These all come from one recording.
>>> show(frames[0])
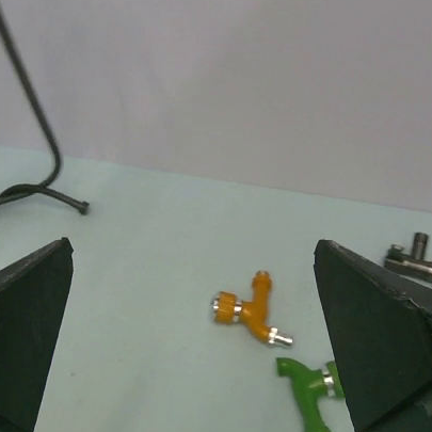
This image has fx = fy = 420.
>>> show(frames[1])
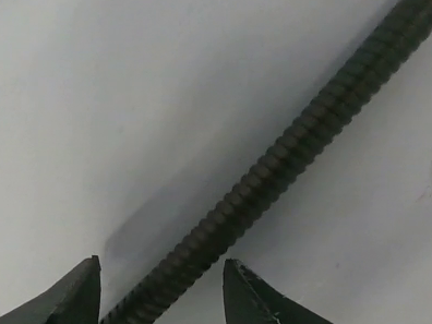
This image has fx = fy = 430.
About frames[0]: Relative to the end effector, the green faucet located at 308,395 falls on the right.
